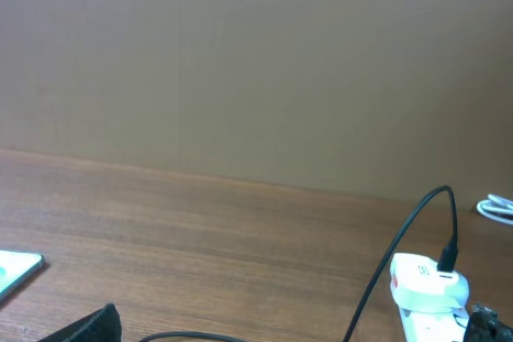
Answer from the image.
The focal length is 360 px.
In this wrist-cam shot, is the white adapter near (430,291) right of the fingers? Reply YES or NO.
YES
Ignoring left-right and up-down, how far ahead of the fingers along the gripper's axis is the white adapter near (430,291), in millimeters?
~194 mm
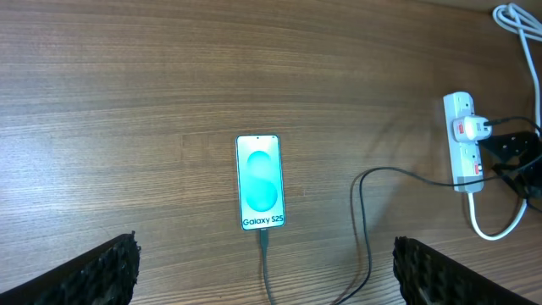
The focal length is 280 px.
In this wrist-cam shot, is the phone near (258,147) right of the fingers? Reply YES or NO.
NO
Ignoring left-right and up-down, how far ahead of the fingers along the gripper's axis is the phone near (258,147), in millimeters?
~325 mm
